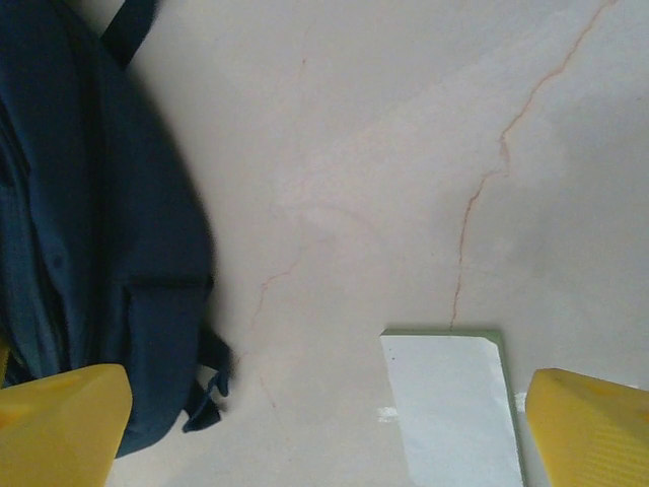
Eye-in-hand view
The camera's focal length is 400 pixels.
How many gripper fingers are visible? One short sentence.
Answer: Two gripper fingers are visible.
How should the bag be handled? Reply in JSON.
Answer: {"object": "bag", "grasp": "hold it by a strap", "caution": "lift slowly, as its contents and weight are unknown"}
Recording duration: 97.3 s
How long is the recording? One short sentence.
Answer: The recording is 97.3 s long.
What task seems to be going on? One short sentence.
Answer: The gripper seems to be positioned to pick up the white rectangular pad, though it isn't holding it yet.
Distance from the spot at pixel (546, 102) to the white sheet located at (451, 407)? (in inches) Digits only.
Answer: 5.0
